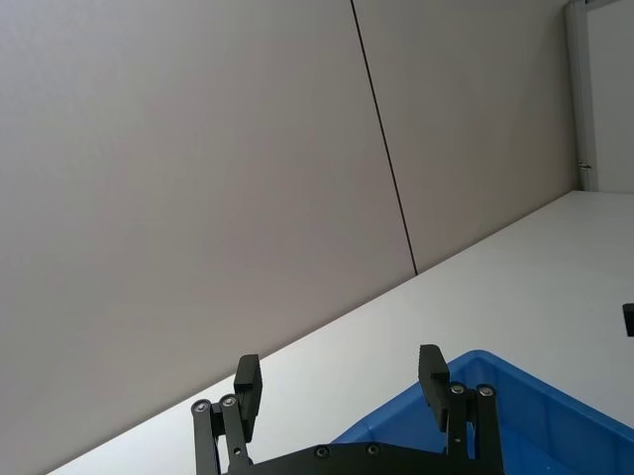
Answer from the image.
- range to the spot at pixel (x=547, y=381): 15.0 in
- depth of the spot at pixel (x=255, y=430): 16.7 in
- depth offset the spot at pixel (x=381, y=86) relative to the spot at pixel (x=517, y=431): 9.7 in
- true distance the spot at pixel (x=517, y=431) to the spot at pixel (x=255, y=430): 10.3 in
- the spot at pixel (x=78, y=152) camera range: 16.7 in
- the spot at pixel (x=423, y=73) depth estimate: 23.5 in
